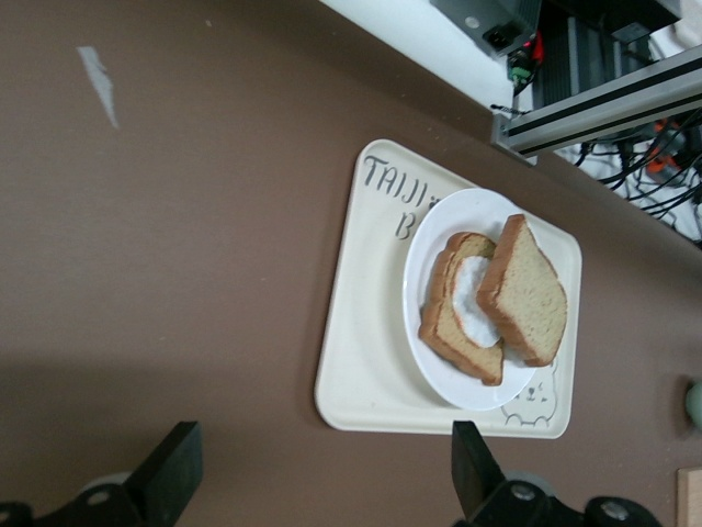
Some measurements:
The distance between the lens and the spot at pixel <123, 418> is twenty-eight centimetres.
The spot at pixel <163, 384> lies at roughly twenty-nine centimetres from the camera.
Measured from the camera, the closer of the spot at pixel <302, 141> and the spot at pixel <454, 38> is the spot at pixel <302, 141>.
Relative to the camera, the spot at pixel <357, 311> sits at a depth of thirty-eight centimetres.
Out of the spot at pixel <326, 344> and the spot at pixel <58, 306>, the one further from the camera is the spot at pixel <326, 344>.
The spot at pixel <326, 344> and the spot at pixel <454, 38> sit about thirty-eight centimetres from each other.
